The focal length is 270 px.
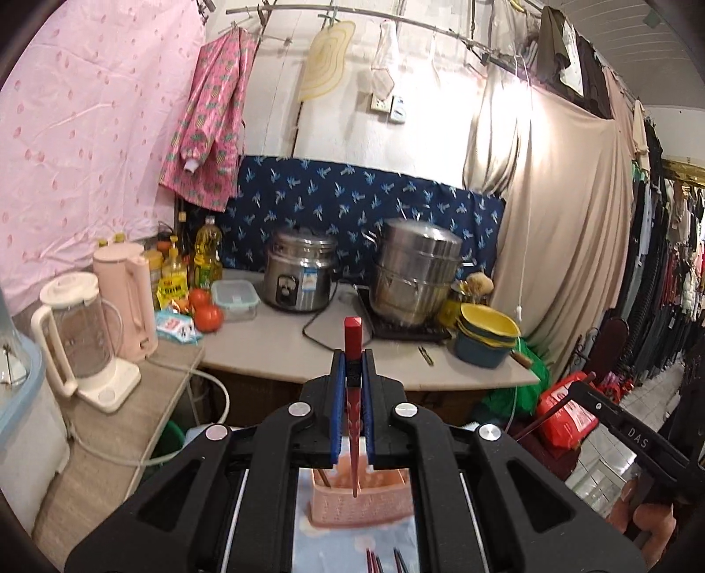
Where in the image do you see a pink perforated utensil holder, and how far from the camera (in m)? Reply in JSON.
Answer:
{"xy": [361, 507], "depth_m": 0.284}

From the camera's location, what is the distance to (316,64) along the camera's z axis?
77.1cm

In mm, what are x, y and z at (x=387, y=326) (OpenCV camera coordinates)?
(109, 130, 862)

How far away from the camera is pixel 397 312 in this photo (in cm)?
85.0

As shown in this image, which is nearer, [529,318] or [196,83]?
[196,83]

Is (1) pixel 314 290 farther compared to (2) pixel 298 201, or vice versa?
(2) pixel 298 201

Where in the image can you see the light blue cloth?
[309,547]

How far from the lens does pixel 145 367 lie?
0.451 metres

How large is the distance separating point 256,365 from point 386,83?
1015 mm

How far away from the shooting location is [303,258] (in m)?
0.843

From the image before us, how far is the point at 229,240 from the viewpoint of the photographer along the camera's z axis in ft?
3.614

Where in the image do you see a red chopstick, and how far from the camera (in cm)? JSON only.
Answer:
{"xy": [353, 340], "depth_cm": 11.4}

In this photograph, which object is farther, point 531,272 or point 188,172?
point 531,272

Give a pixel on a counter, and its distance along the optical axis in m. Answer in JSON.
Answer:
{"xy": [273, 348], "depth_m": 0.703}

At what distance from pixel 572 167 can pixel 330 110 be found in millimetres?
1136

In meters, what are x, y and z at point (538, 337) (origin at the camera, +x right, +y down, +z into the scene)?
(0.995, 0.277, 1.194)

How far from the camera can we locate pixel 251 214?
1.050 metres

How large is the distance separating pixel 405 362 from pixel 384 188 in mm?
685

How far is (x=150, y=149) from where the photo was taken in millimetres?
650

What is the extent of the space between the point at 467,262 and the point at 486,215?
0.775 feet

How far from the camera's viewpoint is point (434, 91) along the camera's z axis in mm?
1003

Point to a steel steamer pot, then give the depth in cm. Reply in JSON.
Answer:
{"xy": [414, 273], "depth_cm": 79.2}

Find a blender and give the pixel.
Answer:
[84, 335]
